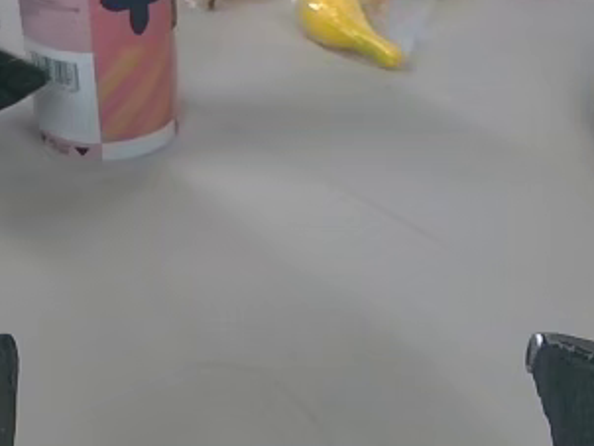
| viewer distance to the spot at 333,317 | 0.250 metres. |
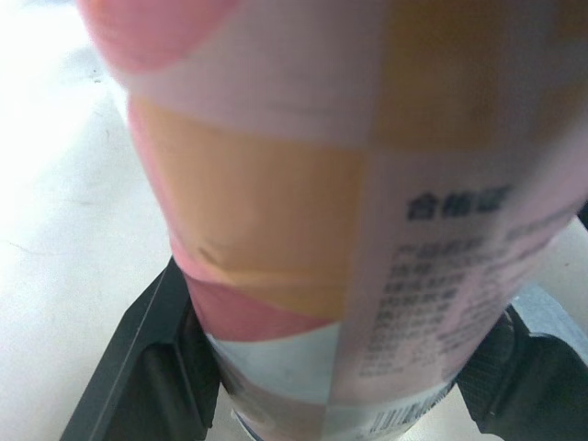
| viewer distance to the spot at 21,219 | 0.131 metres. |
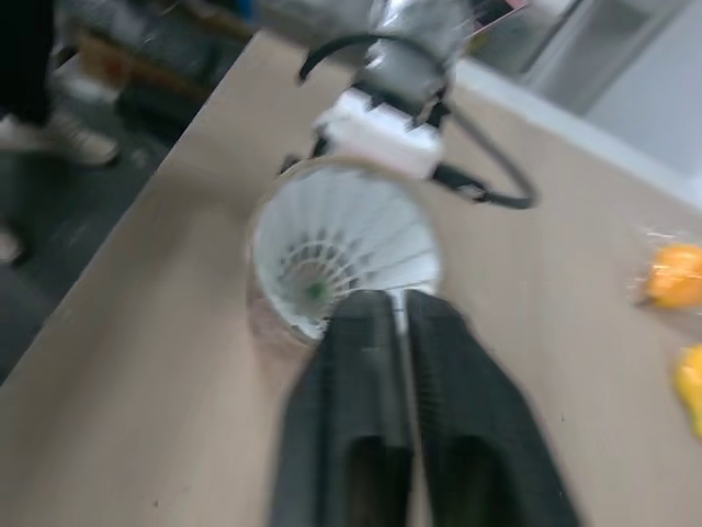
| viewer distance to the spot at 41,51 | 0.903 metres. |
